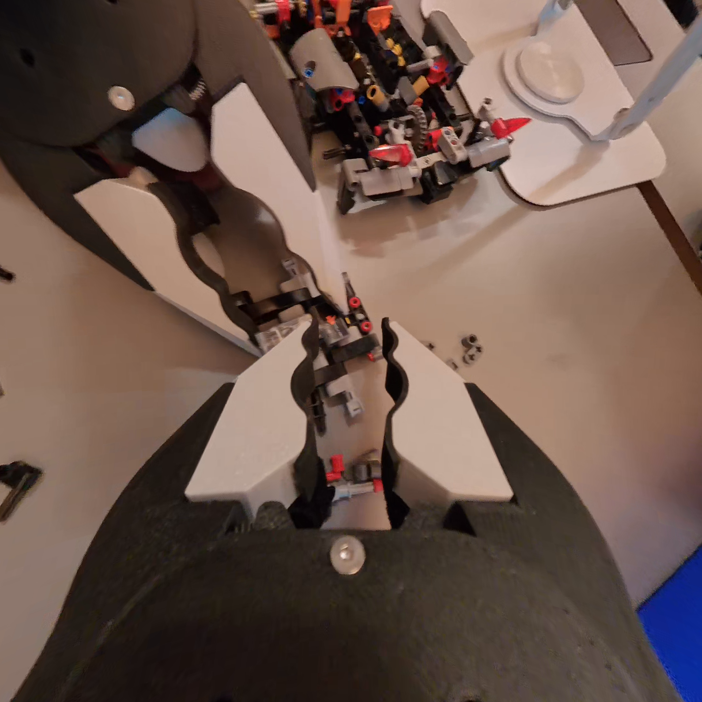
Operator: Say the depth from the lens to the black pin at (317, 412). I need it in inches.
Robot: 6.5
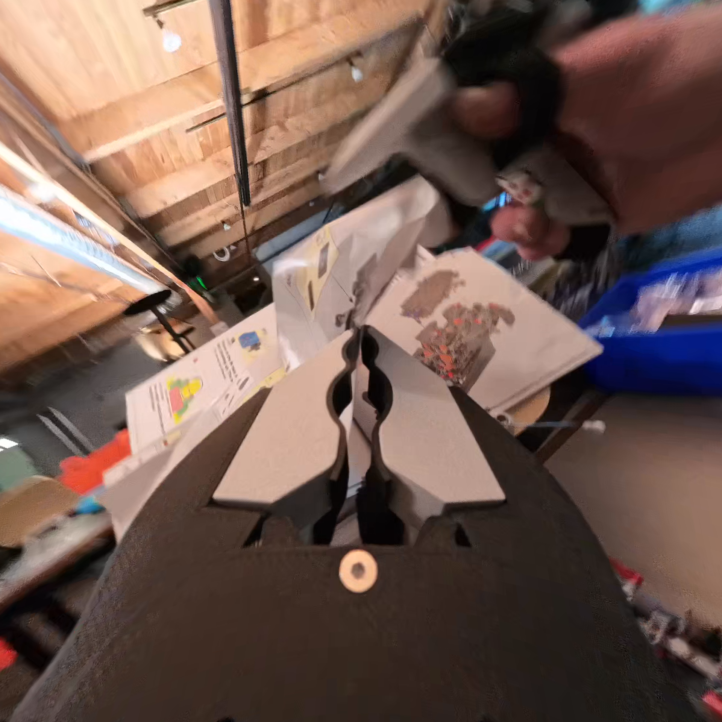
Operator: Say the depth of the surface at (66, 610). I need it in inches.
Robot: 61.8
